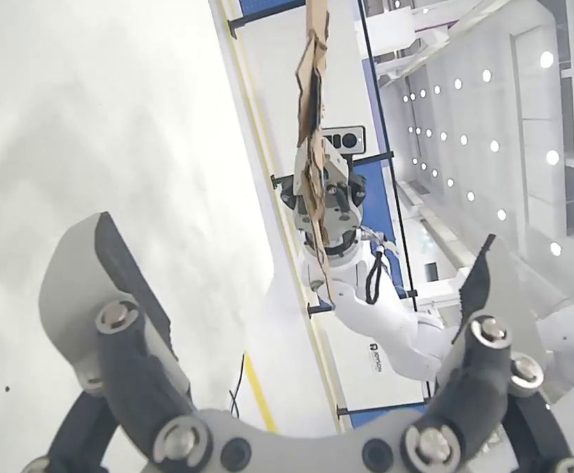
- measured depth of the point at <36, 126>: 0.24 m.
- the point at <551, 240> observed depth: 4.81 m.
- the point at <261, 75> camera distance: 2.93 m.
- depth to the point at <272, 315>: 2.56 m.
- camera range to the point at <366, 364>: 3.79 m.
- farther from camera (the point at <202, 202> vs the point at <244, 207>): The point at <244, 207>.
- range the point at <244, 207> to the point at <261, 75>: 2.67 m.
